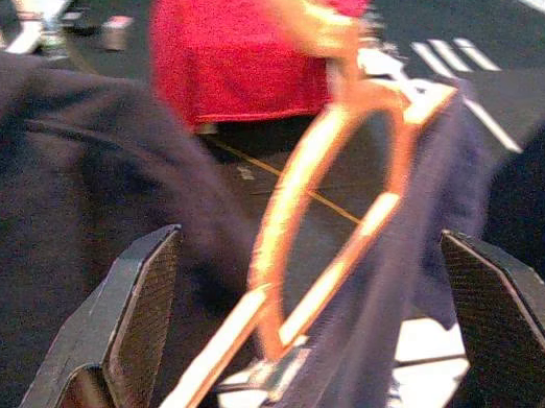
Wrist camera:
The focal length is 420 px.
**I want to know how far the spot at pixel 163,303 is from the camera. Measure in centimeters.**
~9.4 centimeters.

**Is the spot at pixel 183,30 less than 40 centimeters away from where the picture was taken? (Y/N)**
N.

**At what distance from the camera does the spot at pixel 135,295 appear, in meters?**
~0.078 meters.

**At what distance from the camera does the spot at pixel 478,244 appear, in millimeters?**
~98 millimeters.

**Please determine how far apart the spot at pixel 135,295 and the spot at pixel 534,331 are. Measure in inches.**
~2.8 inches.

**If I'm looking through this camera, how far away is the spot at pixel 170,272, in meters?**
~0.101 meters.

